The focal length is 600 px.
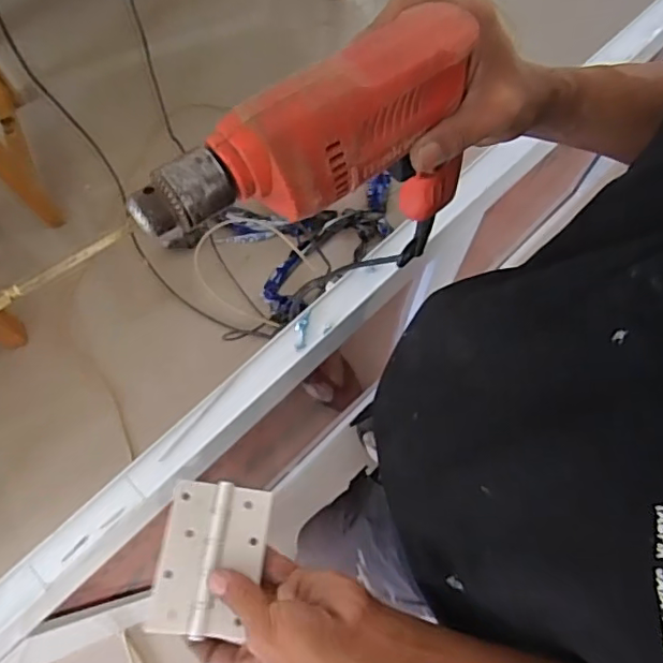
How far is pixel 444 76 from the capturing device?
0.320 m

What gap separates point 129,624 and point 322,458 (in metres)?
0.447

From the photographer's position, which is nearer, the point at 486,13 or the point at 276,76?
the point at 486,13

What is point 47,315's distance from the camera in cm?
148.9

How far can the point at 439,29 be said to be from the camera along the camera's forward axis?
315mm

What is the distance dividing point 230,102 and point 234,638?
4.985ft

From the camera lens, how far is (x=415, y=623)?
1.350 ft

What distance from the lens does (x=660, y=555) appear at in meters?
0.205

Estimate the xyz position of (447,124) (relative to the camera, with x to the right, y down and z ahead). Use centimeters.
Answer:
(6.7, -12.0, 33.6)

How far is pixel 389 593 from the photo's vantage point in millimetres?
614

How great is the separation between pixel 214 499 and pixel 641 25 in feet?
2.523

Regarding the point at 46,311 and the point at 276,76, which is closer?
the point at 46,311

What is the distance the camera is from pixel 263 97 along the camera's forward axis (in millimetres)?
290

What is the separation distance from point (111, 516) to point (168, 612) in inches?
5.93

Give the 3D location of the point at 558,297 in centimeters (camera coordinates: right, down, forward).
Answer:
(11.0, -1.7, 28.6)

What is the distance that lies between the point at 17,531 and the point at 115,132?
1.146m

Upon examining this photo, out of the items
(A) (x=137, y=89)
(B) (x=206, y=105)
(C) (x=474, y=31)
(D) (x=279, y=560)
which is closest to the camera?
(C) (x=474, y=31)

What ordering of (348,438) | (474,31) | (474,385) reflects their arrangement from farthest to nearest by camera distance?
1. (348,438)
2. (474,385)
3. (474,31)

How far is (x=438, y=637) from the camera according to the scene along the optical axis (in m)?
0.404

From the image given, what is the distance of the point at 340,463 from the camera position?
126.6 centimetres

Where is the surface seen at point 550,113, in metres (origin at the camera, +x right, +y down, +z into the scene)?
(0.150, -0.149, 0.394)

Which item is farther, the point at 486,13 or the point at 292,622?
the point at 292,622
